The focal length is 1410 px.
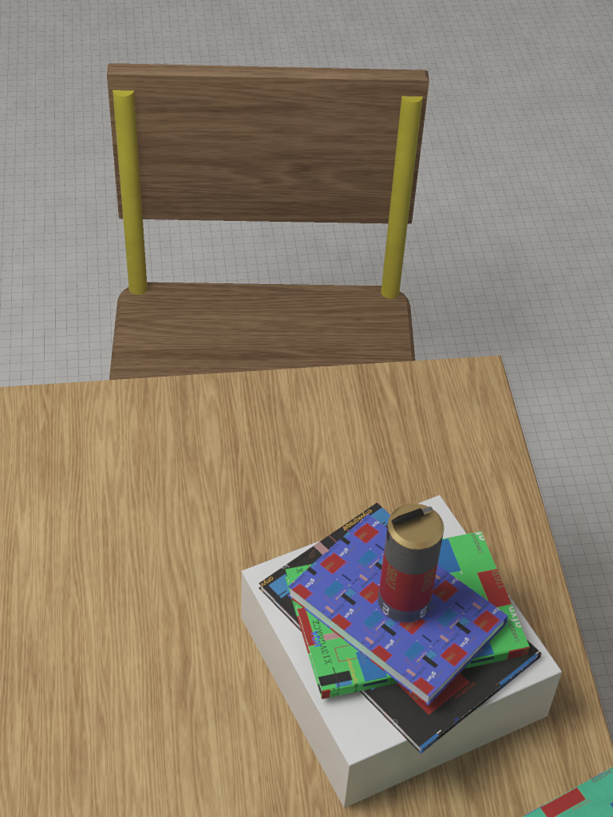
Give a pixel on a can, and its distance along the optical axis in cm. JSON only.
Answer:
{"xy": [409, 565], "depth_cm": 132.5}

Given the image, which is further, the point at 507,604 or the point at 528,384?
the point at 528,384

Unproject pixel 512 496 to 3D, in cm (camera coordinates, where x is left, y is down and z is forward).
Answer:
(-24.6, 10.6, 168.4)

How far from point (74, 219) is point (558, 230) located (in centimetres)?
100.3

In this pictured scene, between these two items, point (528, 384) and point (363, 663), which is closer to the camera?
point (363, 663)

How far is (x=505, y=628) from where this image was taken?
1424 mm

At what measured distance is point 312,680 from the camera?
140.5 cm

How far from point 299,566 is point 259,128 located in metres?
0.683

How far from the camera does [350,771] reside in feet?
4.450

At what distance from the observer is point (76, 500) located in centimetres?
165.7

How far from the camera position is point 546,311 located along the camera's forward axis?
2.772m

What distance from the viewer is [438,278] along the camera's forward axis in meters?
2.822

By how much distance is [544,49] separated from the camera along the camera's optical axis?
3360 mm

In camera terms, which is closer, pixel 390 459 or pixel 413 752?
pixel 413 752

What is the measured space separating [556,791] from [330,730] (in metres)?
0.253

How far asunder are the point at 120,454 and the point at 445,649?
1.696 feet

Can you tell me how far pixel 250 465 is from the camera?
1.701m

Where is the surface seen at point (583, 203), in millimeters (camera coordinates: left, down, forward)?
(-588, -435, 2991)
